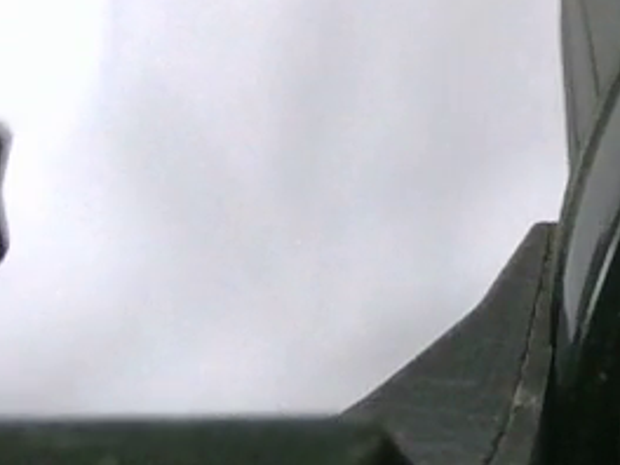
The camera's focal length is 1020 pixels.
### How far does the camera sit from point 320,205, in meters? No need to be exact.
0.74 meters

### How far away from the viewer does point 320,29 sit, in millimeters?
677 millimeters

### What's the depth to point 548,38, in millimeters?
694 millimeters

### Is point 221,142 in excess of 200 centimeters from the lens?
no

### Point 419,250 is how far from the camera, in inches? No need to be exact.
30 inches

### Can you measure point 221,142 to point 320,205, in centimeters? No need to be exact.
8 centimeters

